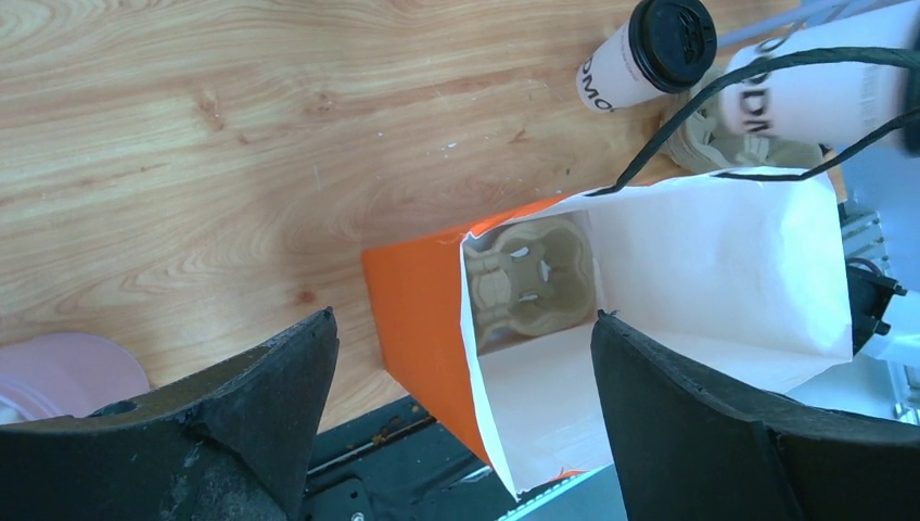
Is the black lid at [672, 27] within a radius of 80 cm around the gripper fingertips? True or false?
True.
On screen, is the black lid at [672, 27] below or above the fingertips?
Above.
